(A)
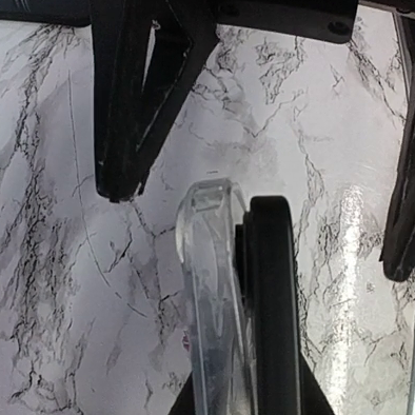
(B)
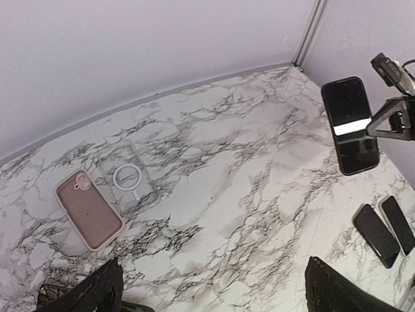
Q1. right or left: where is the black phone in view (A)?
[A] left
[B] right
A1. [B] right

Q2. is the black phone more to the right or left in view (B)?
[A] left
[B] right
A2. [B] right

